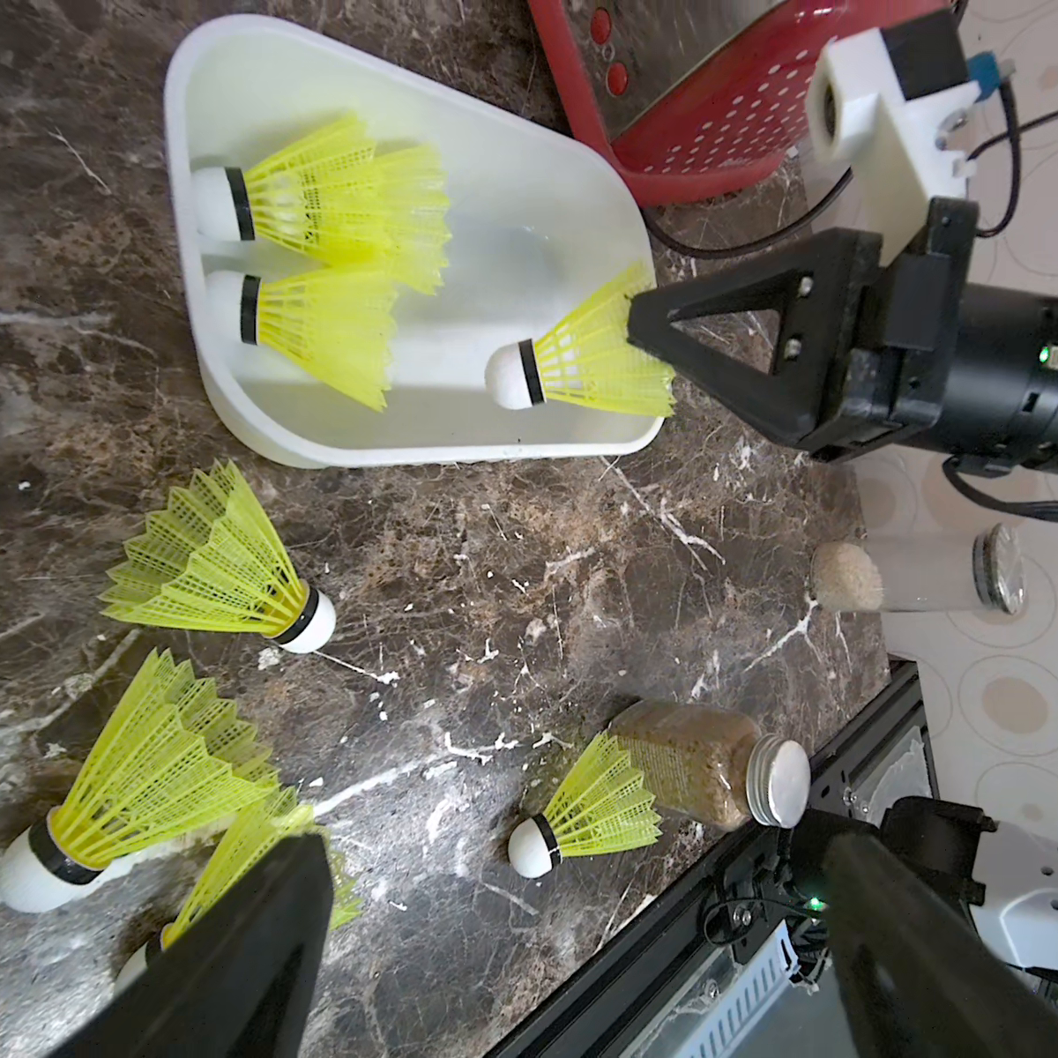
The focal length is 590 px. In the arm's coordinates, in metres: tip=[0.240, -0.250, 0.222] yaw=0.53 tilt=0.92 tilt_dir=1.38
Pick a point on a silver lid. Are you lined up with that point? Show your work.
Silver lid: at (785, 784)
Spot straight below the gripper: (255, 723)
Offset right in the picture: about 0.230 m
Offset up in the picture: about -0.039 m
Picture right, in the arm's axes = (cos(yaw), sin(yaw)) = (cos(0.53), sin(0.53)) = (0.863, 0.506)
Picture up, in the arm's axes = (-sin(yaw), cos(yaw)) = (-0.506, 0.863)
Move = offset right * picture right + offset up * picture up = 0.230 * (0.863, 0.506) + (-0.039) * (-0.506, 0.863) = (0.218, 0.083) m
Target = tip + move = (0.240, -0.250) + (0.218, 0.083) = (0.458, -0.167) m
Distance to move = sqrt(0.218^2 + 0.083^2) = 0.233 m
Lined up (within 0.02 m)? 0.233 >= 0.02, so no
